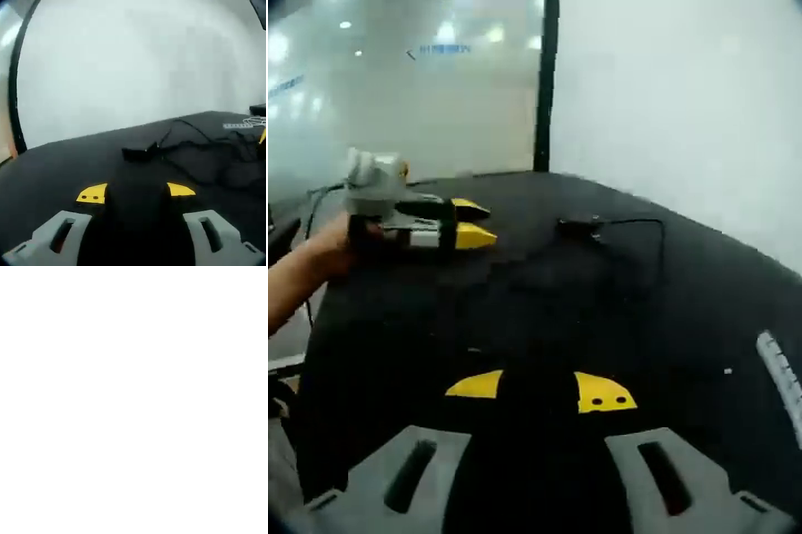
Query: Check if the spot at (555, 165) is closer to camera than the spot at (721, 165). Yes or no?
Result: No.
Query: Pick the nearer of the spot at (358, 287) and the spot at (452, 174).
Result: spot at (358, 287)
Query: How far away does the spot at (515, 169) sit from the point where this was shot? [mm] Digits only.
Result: 935
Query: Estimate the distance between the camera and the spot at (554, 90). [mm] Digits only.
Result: 783
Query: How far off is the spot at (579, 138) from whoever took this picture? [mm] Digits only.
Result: 760
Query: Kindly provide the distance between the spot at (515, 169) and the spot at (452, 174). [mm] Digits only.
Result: 267
